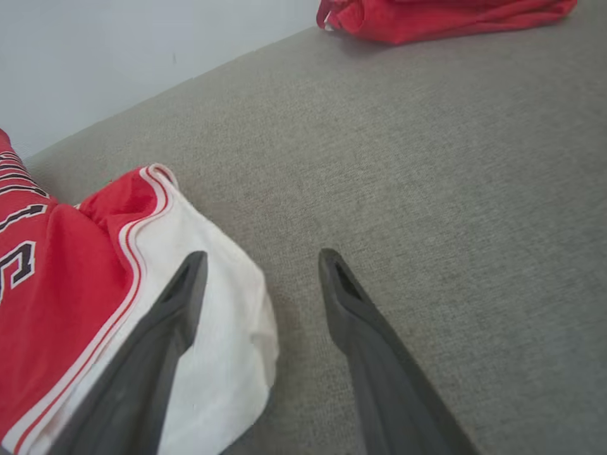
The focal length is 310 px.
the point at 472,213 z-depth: 14.5 cm
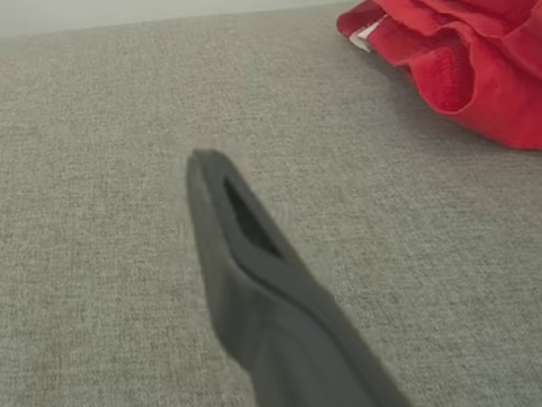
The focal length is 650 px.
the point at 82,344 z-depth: 20.1 cm
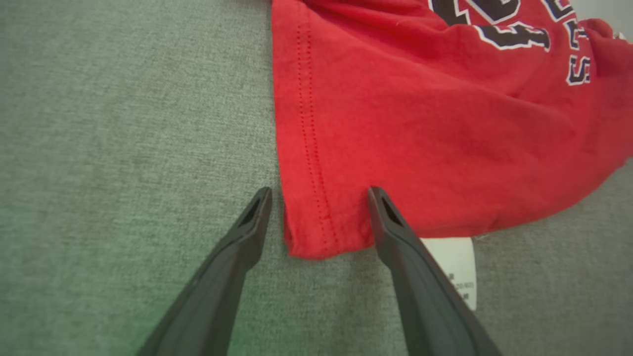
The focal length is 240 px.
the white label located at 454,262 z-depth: 10.3 cm
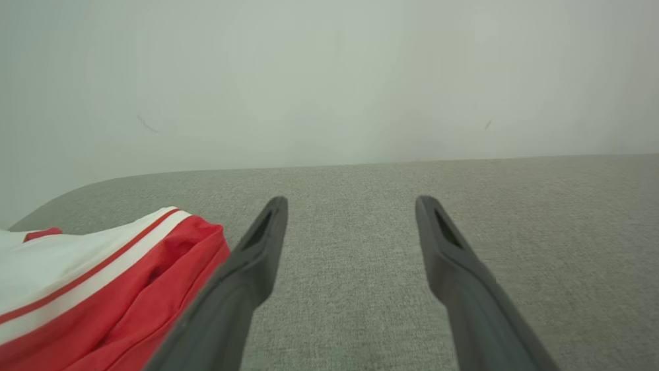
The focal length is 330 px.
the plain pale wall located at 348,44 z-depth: 45.9 cm
